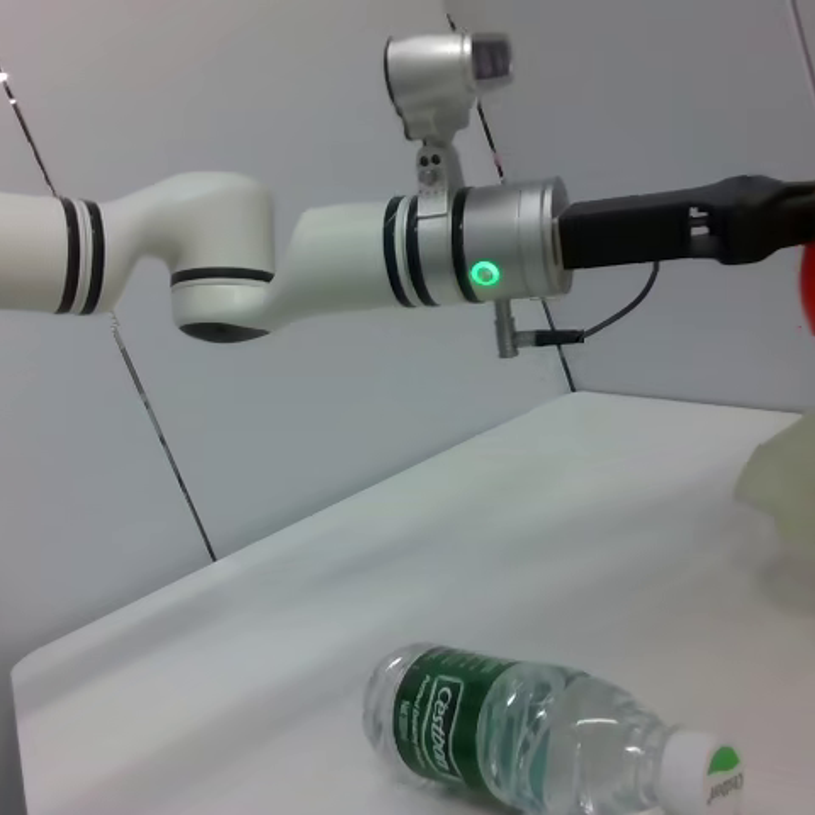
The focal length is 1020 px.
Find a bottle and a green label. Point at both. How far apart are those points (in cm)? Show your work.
Bottle: at (545, 739), depth: about 41.5 cm
Green label: at (444, 688), depth: about 45.5 cm
Difference in the image plane: about 3.9 cm
Depth difference = 45.5 - 41.5 = 4.0 cm
Distance = sqrt(difference in the image plane^2 + depth difference^2) = sqrt(3.9^2 + 4.0^2) = 5.6 cm
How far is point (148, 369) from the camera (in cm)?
92.3
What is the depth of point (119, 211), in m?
0.588
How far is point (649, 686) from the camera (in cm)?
50.4
